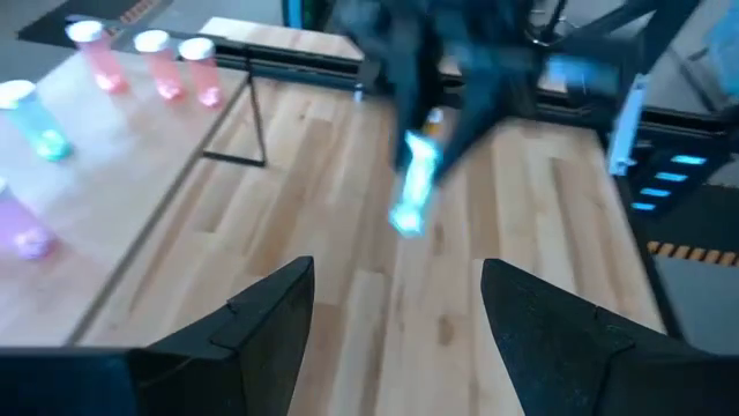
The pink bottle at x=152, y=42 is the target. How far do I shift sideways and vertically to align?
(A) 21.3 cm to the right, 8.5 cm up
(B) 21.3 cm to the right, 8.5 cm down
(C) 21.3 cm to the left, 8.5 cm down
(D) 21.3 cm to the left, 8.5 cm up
D
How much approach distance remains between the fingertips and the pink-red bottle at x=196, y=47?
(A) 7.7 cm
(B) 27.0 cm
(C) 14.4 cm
B
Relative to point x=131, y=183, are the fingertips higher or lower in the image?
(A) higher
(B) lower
B
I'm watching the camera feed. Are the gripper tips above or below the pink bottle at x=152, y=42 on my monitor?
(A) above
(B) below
B
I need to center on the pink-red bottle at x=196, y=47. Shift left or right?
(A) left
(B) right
A
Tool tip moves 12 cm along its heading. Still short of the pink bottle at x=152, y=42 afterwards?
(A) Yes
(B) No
A
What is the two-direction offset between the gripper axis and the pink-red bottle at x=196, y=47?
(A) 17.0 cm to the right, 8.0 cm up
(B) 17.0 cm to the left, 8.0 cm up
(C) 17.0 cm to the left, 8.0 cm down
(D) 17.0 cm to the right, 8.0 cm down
B
